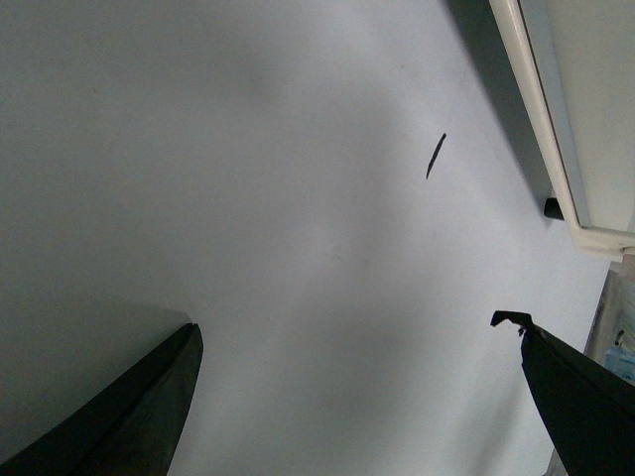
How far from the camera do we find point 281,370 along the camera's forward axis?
0.128 m

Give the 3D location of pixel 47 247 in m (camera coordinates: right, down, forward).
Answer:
(-0.053, 0.001, 0.076)

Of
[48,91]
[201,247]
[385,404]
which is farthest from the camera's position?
[385,404]

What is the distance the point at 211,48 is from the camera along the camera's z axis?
0.089 metres

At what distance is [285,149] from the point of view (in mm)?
111

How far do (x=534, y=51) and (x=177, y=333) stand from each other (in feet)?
0.478

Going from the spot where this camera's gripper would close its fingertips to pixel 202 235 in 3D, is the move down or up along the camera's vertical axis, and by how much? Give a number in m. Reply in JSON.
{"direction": "up", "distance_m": 0.023}

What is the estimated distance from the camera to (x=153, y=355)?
0.267ft

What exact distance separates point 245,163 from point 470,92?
0.417 ft

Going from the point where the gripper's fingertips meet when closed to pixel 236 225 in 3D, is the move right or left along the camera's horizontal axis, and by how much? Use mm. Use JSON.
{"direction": "left", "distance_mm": 30}

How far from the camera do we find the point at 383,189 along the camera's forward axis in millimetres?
147

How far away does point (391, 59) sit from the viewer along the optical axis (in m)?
0.133

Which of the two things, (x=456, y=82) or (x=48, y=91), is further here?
(x=456, y=82)

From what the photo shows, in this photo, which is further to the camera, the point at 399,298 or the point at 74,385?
the point at 399,298

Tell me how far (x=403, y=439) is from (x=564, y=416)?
0.141 metres

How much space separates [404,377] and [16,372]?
6.34 inches

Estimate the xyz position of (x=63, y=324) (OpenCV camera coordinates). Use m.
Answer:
(-0.052, 0.017, 0.081)

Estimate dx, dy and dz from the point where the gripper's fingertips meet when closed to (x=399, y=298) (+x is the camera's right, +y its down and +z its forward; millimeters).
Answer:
(27, 3, 72)

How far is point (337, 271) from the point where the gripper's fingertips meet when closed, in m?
0.039

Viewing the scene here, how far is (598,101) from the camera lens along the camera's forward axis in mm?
150

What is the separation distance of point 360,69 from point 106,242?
90 millimetres

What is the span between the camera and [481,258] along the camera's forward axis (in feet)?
0.782

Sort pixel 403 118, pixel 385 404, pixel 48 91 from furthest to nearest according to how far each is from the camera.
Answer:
pixel 385 404 > pixel 403 118 > pixel 48 91

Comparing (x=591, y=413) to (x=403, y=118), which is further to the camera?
(x=403, y=118)

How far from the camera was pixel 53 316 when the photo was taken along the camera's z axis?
8.0 cm

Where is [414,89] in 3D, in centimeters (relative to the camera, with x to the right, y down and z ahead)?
(3.6, -5.7, 14.7)
